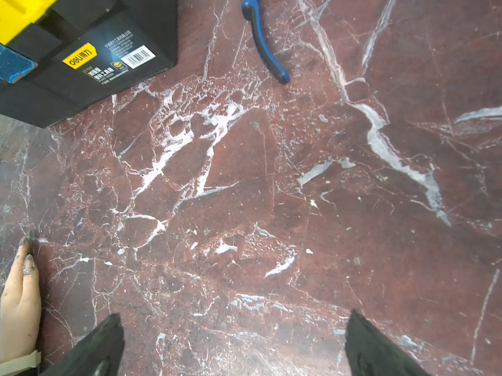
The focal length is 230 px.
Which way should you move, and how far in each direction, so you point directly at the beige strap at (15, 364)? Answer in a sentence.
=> The move is 11.8 inches to the left and 9.5 inches down.
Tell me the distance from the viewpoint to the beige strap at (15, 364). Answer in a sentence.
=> I'd say 12.2 inches.
